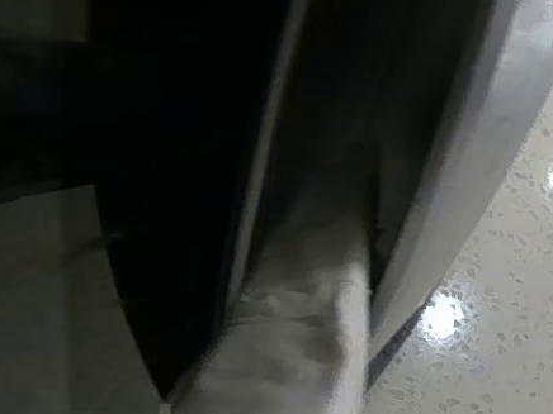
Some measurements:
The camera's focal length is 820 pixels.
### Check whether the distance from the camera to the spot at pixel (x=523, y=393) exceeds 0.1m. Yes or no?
yes

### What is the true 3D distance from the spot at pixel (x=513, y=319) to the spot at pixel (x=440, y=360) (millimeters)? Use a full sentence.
The straight-line distance between the spot at pixel (x=513, y=319) and the spot at pixel (x=440, y=360) is 36mm.

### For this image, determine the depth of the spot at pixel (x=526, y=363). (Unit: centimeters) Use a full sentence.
The estimated depth of the spot at pixel (x=526, y=363) from the camera is 28.9cm.

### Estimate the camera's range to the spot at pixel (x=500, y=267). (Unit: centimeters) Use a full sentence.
From the lens, the spot at pixel (x=500, y=267) is about 31.8cm away.

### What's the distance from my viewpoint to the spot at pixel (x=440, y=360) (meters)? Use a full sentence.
The spot at pixel (x=440, y=360) appears at a camera distance of 0.287m.

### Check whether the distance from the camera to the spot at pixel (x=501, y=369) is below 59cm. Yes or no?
yes

